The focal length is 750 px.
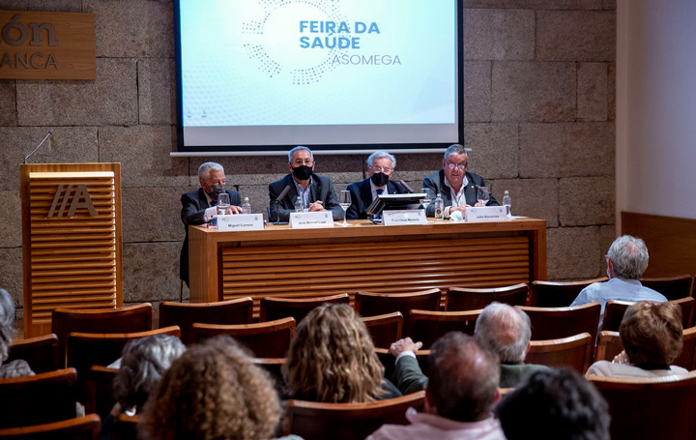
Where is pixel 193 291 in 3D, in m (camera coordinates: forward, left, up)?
(4.97, 1.03, -0.48)

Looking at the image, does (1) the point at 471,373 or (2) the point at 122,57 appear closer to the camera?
(1) the point at 471,373

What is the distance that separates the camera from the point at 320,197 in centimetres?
575

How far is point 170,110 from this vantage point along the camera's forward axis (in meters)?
6.30

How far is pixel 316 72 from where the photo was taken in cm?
647

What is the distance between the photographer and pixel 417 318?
3201mm

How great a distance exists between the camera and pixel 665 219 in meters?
6.58

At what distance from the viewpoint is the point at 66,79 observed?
20.0 ft

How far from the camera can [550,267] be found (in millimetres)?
7184

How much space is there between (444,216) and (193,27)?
2.69 metres

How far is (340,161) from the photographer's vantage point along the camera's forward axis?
21.9ft

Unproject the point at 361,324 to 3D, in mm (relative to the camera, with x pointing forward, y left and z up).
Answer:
(2160, -38, -302)

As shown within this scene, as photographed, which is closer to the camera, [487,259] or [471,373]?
[471,373]

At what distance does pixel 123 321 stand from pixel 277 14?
12.2ft

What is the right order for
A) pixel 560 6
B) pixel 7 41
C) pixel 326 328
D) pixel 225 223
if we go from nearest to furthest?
pixel 326 328 < pixel 225 223 < pixel 7 41 < pixel 560 6

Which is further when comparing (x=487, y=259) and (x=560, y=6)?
(x=560, y=6)

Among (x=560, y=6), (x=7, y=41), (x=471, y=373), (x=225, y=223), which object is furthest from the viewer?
(x=560, y=6)

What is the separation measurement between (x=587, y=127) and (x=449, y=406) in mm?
6049

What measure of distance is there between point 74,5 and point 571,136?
4.61 m

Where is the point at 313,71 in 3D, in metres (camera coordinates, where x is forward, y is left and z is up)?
(6.46, 0.30, 1.29)

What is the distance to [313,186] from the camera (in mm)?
5762

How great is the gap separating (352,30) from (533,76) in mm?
1819

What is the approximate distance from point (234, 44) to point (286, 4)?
0.57 meters
